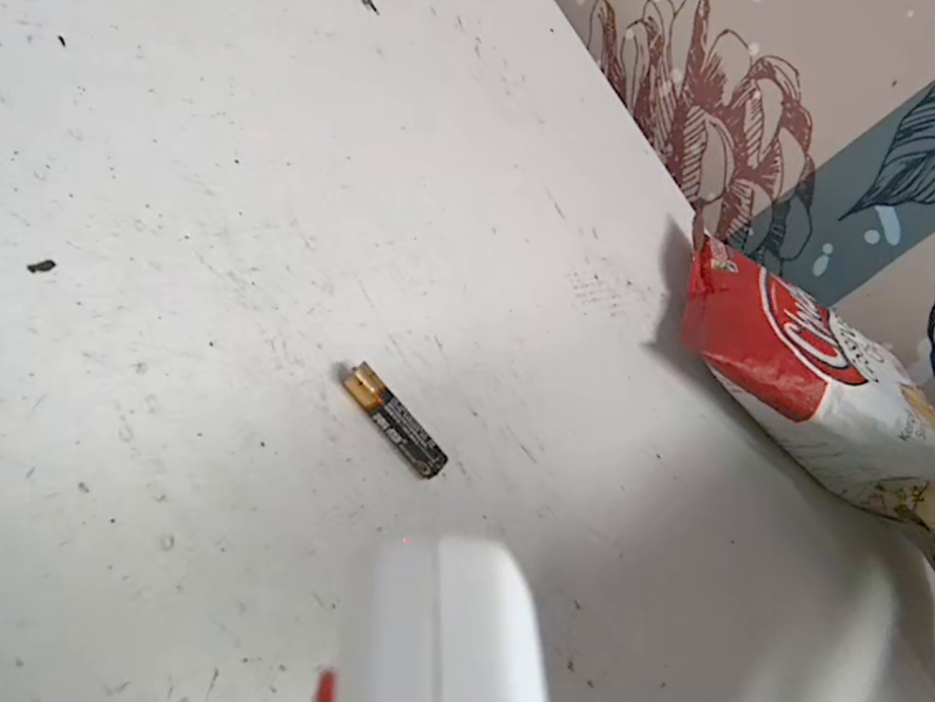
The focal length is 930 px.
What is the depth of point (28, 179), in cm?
26.6
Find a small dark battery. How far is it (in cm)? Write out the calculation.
Location: (370, 390)
Edges: (352, 371), (438, 472)
Apparent size = √((438 - 352)² + (472 - 371)²) = 133 px
Actual size ≈ 4.3 cm
Depth = focal length × actual size / apparent size = 930 × 4.3 / 133 = 30.1 cm
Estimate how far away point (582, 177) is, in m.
0.575
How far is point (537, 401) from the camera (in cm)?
39.5
